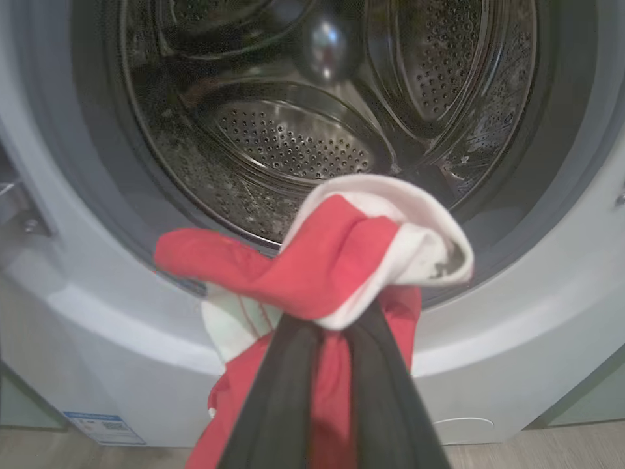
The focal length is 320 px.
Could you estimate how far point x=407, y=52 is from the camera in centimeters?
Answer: 46.8cm
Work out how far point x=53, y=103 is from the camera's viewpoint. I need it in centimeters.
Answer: 17.7cm
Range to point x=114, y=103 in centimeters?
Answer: 21.6cm
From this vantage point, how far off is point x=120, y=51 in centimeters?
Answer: 21.3cm
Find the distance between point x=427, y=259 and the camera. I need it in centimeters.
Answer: 9.2cm
